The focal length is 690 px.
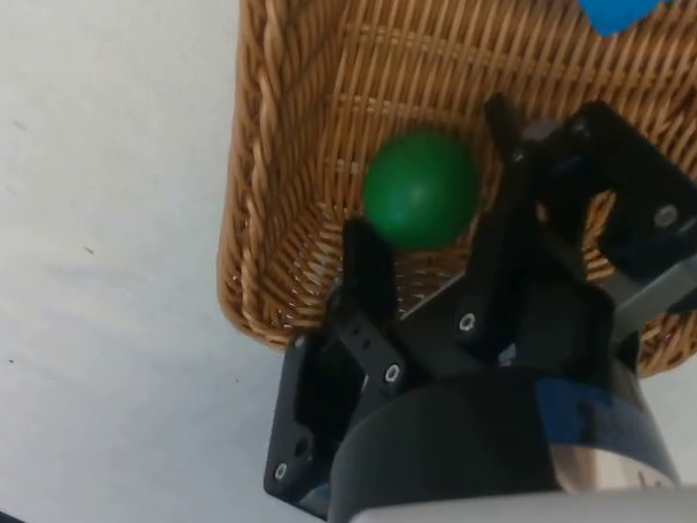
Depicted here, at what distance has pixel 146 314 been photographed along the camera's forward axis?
374 mm

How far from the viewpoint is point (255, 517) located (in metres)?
0.52

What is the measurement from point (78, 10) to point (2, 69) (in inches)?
1.74

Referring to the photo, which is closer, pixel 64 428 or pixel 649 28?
pixel 649 28

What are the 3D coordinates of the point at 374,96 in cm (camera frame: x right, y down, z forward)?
(1.0, -6.1, 26.2)

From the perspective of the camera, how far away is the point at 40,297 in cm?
36.9

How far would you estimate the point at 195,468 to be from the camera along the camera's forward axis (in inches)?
18.78

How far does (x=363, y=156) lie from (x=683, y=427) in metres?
0.27

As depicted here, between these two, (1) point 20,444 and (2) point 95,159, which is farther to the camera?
(1) point 20,444

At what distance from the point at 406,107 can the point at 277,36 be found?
7.9cm

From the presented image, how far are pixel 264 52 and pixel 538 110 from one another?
0.11 meters

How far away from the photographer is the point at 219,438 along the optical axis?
1.480 feet

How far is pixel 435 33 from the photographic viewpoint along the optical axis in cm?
24.5

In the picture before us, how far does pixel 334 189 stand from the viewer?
0.953ft

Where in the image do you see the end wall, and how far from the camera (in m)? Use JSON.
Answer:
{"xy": [251, 197], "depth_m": 0.233}

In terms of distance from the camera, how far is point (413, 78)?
0.26 metres

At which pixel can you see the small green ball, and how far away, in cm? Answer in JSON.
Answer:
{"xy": [421, 189], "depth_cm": 23.1}

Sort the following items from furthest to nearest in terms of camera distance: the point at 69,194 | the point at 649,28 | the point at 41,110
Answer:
the point at 69,194 → the point at 41,110 → the point at 649,28

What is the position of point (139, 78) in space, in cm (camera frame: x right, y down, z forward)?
(-8.3, -7.2, 28.0)
